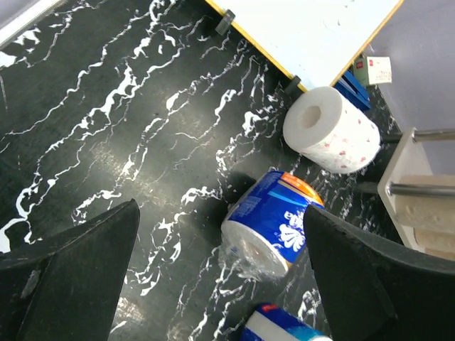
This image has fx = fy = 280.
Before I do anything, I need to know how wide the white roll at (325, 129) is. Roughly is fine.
100 mm
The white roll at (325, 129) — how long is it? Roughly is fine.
153 mm
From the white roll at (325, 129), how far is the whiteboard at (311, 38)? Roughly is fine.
142 mm
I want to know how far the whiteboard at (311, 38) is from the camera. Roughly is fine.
415 mm
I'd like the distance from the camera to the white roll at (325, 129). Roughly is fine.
397 mm
